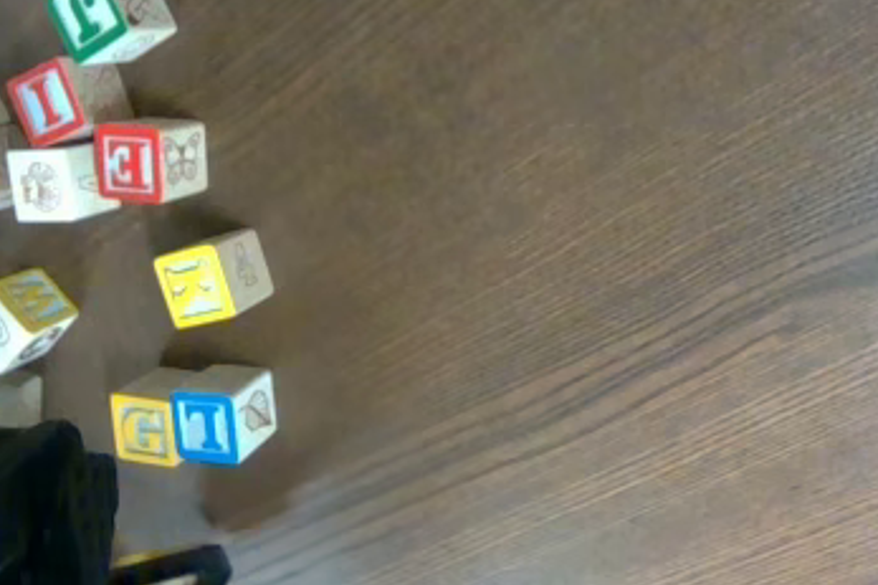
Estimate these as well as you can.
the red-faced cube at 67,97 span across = 4.2 centimetres.
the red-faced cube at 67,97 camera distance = 32.8 centimetres.
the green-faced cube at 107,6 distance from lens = 31.5 centimetres.
